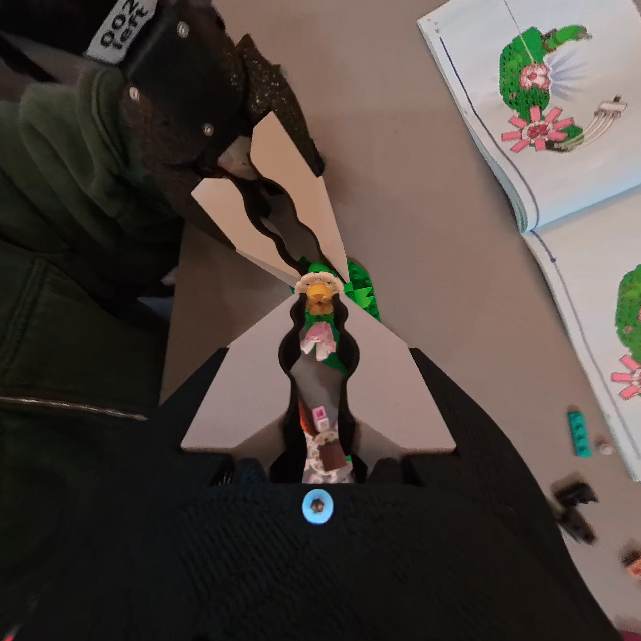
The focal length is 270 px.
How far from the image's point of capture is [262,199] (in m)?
0.202

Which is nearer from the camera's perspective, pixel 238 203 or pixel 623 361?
pixel 238 203

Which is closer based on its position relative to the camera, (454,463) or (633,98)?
(454,463)

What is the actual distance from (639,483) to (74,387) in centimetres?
44.8

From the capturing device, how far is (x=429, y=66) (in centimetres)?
22.1

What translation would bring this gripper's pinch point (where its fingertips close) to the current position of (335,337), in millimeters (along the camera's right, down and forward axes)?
(12, 27, 51)

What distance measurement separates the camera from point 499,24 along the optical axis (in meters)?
0.209

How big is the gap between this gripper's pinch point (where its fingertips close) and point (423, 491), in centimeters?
11.3

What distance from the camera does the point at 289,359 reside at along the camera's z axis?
0.104 meters

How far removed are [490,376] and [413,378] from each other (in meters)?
0.169

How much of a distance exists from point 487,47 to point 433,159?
0.091m

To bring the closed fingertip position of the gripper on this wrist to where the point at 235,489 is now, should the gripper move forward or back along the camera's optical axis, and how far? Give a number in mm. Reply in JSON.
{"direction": "back", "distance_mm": 100}

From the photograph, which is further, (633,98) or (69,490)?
(69,490)

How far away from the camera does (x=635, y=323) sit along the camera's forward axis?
0.192 meters

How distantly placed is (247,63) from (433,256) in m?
0.172

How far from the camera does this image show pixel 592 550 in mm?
198

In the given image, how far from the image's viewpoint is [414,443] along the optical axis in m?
0.065

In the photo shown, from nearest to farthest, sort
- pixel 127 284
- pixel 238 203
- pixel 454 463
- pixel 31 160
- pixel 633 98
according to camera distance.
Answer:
pixel 454 463 → pixel 238 203 → pixel 633 98 → pixel 31 160 → pixel 127 284

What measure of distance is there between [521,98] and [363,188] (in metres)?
0.131

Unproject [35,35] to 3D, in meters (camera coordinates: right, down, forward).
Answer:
(-0.097, -0.097, 0.092)

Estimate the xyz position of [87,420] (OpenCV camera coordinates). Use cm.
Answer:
(-20.6, 8.9, 23.8)

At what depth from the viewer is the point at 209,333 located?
0.259 metres

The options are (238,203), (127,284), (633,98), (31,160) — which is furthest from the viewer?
(127,284)

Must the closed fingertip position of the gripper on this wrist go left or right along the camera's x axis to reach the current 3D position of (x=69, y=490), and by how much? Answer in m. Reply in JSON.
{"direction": "left", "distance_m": 0.206}

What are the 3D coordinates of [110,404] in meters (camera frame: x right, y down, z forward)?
(-0.198, 0.079, 0.253)

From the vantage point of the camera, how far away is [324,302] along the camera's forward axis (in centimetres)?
14.8

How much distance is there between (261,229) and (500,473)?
157 millimetres
